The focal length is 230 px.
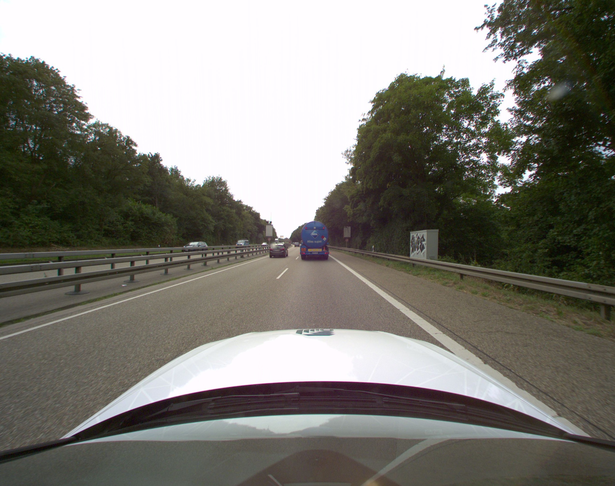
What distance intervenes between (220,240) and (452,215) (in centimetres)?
5649

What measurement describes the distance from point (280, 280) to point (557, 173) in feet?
34.2

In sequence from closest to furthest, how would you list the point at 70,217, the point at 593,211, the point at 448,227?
the point at 593,211
the point at 448,227
the point at 70,217

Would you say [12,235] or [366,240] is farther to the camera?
[366,240]

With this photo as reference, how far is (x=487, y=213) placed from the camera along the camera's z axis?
54.7 ft

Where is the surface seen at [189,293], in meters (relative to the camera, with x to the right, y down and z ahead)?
(-3.82, 1.59, 7.20)

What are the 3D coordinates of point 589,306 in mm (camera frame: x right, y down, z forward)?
(7797, 1801, 6457)

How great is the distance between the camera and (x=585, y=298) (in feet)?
14.1

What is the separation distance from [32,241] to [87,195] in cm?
726

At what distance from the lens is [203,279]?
10.0 metres

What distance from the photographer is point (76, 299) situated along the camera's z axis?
6212 mm

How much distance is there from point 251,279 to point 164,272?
498cm

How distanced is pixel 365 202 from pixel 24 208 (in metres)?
31.8

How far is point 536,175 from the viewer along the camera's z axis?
9558 millimetres

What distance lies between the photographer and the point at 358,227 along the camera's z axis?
38.1m

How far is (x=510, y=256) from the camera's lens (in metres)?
10.9

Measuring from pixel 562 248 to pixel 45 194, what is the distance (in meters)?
38.0

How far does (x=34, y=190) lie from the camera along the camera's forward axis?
24.2 metres

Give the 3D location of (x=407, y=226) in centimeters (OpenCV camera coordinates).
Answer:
(744, -114, 1779)

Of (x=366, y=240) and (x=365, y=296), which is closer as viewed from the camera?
(x=365, y=296)

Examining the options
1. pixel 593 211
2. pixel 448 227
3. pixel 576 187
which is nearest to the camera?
pixel 593 211

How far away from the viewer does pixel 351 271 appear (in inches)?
469
